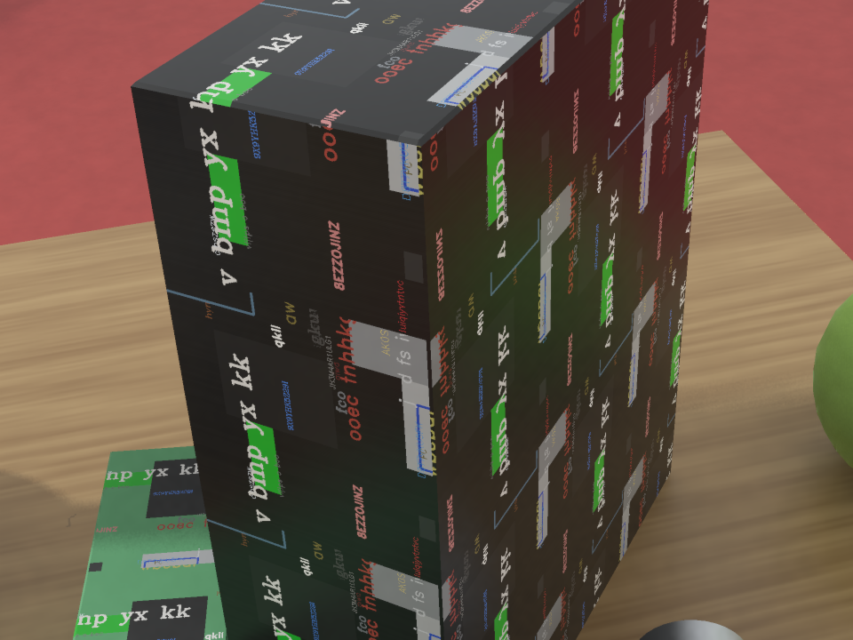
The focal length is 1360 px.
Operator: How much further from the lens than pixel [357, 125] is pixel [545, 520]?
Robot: 4.3 inches.
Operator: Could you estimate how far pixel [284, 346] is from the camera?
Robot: 10.9 inches.
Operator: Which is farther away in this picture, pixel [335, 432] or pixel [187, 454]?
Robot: Pixel [187, 454].
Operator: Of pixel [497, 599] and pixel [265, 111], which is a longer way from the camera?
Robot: Pixel [497, 599].
